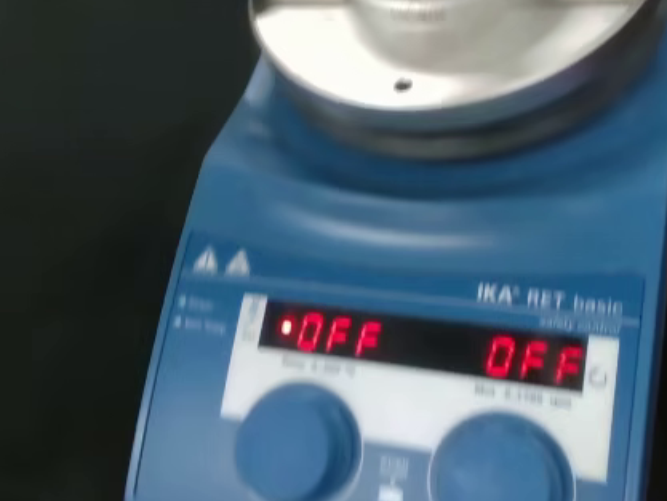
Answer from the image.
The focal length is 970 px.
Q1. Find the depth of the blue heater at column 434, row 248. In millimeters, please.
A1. 310 millimeters

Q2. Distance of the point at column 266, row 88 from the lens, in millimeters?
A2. 364 millimeters

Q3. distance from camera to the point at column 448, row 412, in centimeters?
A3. 29.2 centimeters

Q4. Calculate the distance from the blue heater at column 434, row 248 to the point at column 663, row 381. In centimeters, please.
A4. 8.8 centimeters

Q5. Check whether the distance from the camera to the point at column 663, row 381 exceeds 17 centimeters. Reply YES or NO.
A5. YES

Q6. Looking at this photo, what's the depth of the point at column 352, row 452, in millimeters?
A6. 298 millimeters

